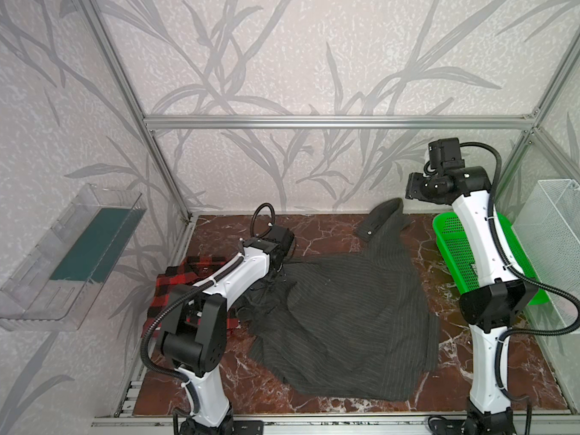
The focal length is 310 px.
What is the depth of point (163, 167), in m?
1.08
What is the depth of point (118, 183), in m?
0.89
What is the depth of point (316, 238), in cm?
117.1
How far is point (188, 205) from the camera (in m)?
1.26
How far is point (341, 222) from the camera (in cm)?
123.1
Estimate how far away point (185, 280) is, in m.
0.95
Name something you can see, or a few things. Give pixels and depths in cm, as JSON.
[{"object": "aluminium horizontal frame bar", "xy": [153, 124], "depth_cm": 96.7}]
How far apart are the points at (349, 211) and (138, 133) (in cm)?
77.2
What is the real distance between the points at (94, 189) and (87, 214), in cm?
6.3
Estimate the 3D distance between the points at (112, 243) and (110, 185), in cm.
27.6
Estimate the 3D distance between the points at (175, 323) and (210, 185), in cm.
78.8
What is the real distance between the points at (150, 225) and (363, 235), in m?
0.74
